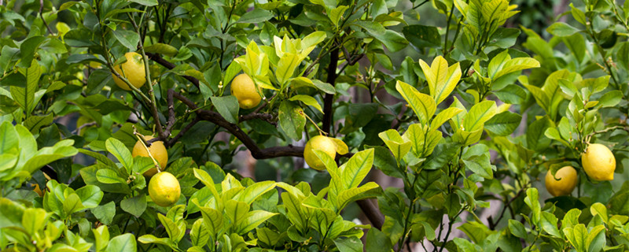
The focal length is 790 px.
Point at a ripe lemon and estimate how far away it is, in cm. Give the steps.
Location: (131, 72)
Edge pixels: (124, 89), (137, 53)
Apparent size = √((137 - 124)² + (89 - 53)²) = 38 px
Real size ≈ 7.2 cm
Distance = focal length × real size / apparent size = 790 × 7.2 / 38 = 149.7 cm
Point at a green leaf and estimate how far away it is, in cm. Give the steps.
Location: (29, 88)
Edge pixels: (22, 109), (35, 61)
Apparent size = √((35 - 22)² + (109 - 61)²) = 50 px
Real size ≈ 9.0 cm
Distance = focal length × real size / apparent size = 790 × 9.0 / 50 = 142.2 cm
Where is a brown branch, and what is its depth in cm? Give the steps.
Location: (240, 133)
Edge pixels: (173, 94), (302, 155)
Apparent size = √((302 - 173)² + (155 - 94)²) = 143 px
Real size ≈ 28.1 cm
Distance = focal length × real size / apparent size = 790 × 28.1 / 143 = 155.2 cm
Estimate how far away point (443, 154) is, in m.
1.340
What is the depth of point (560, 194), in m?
1.687
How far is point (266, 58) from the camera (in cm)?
130.5
